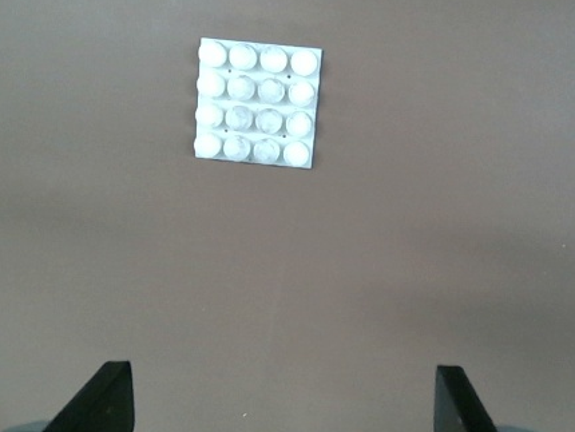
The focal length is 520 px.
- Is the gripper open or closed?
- It is open
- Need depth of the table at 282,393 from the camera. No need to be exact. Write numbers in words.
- Twenty-five inches.
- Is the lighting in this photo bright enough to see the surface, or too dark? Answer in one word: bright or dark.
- Bright
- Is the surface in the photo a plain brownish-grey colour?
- Yes, it is
